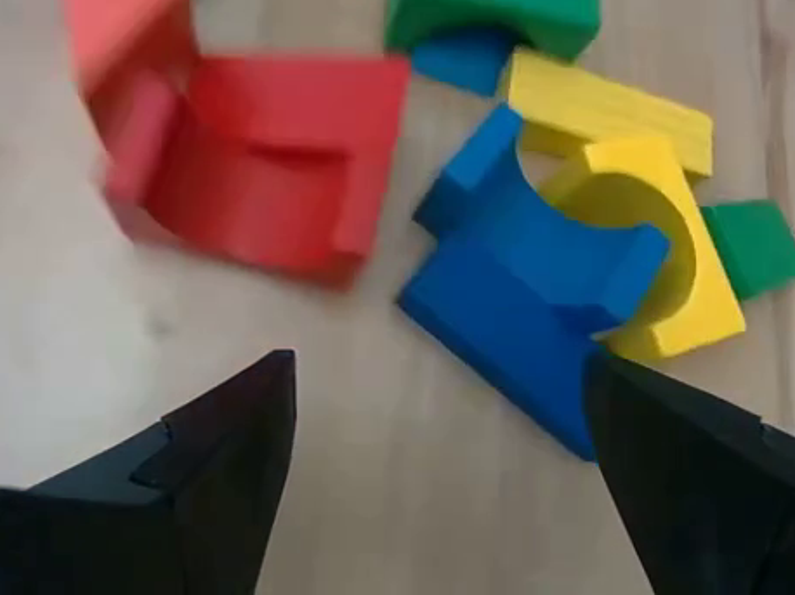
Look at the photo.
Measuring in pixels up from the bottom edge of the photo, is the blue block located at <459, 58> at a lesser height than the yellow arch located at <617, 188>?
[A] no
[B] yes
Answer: A
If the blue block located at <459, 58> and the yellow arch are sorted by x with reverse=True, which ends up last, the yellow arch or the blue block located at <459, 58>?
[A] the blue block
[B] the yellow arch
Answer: A
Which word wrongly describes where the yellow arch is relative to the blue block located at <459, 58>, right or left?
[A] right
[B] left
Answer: B
